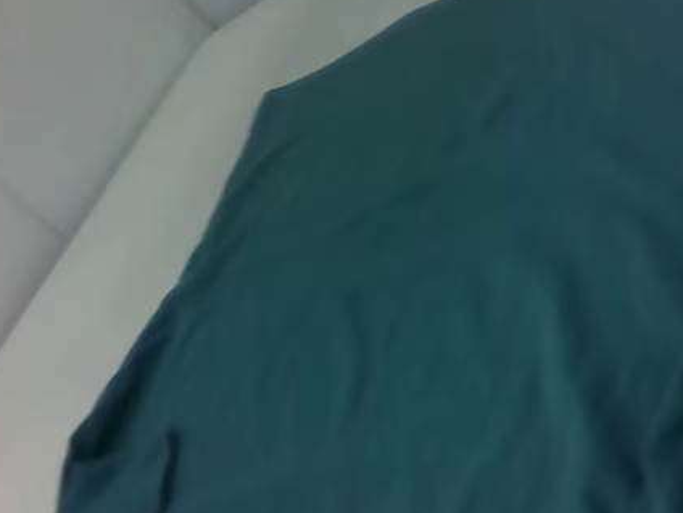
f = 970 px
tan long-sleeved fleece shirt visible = No.
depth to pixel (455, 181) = 0.57 m.
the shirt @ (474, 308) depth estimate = 0.47 m.
